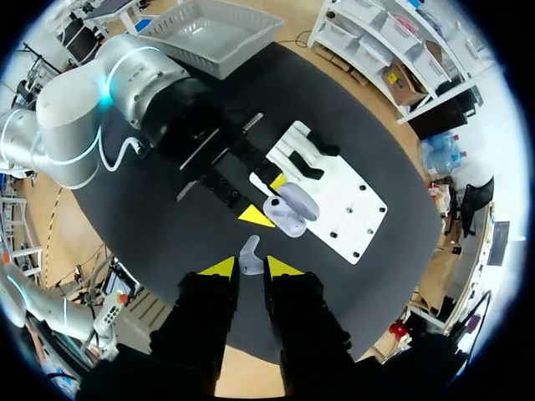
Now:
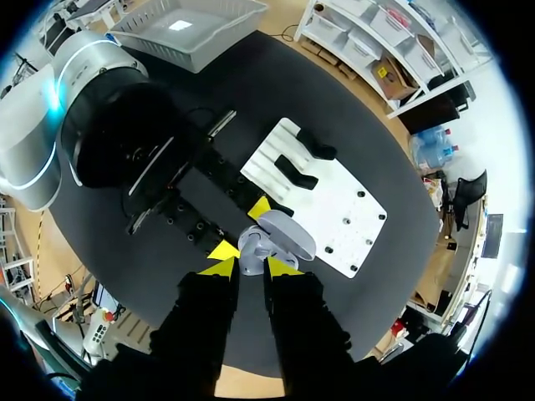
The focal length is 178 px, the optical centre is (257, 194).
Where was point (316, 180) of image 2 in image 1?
[322, 172]
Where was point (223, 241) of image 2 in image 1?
[251, 205]
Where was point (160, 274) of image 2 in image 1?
[183, 250]
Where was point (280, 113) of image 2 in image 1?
[294, 116]
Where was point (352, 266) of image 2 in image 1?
[354, 253]
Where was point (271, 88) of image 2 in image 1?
[286, 94]
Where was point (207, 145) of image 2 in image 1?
[242, 137]
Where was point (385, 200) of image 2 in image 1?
[386, 195]
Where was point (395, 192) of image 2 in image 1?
[396, 189]
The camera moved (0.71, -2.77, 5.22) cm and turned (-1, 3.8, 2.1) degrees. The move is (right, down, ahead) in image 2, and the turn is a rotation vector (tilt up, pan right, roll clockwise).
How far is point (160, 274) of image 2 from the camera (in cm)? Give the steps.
In image 1: (183, 250)
Lens distortion: too large to triangulate
Depth ≈ 24.6 cm
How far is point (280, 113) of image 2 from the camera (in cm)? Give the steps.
In image 1: (294, 116)
Lens distortion: too large to triangulate
Depth ≈ 28.7 cm
